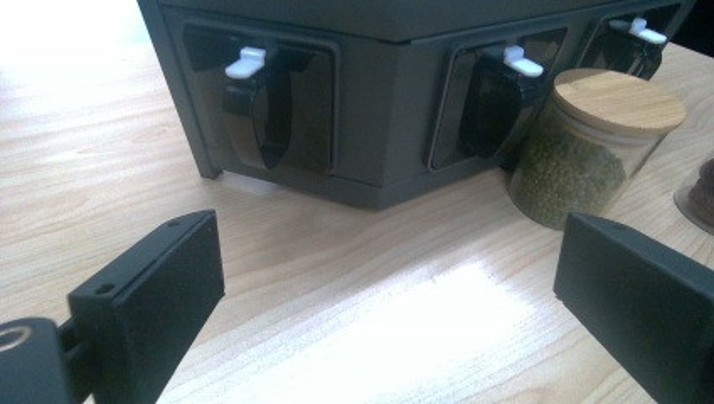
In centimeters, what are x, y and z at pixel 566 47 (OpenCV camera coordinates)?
(11.0, -8.1, 19.0)

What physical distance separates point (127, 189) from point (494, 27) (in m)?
0.227

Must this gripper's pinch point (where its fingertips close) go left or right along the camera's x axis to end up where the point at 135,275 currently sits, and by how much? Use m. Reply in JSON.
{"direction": "left", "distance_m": 0.049}

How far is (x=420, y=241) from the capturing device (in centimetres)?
20.6

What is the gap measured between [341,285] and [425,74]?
0.107 m

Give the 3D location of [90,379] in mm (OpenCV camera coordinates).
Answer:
(-44, 29, 60)

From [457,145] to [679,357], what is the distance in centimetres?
14.9

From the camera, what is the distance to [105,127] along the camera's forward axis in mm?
277

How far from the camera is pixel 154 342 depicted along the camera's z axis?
6.8 centimetres

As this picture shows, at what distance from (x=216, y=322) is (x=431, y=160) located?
13.4 cm

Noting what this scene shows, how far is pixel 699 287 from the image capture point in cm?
6.2

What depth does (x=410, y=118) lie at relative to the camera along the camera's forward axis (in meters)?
0.173

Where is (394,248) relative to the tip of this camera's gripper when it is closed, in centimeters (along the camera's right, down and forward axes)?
(1.2, 1.8, 8.9)

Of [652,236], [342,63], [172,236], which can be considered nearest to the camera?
[172,236]

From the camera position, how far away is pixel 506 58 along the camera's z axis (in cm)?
16.7

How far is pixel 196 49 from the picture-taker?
166 mm

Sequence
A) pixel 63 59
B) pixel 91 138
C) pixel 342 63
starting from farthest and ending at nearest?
1. pixel 63 59
2. pixel 91 138
3. pixel 342 63

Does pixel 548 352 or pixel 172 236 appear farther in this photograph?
pixel 548 352

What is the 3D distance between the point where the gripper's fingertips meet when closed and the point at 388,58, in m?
0.074

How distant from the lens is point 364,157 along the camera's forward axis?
186 millimetres

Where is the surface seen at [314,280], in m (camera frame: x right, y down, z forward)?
(-0.022, 0.039, 0.186)

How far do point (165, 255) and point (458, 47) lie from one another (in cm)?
14.0

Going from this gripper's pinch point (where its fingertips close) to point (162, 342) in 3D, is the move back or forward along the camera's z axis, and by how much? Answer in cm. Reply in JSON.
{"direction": "back", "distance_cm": 4.3}

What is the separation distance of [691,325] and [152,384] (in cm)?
9.7

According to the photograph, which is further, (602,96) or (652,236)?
(652,236)

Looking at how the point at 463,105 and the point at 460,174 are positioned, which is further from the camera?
the point at 460,174

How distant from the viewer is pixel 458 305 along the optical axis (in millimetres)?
178
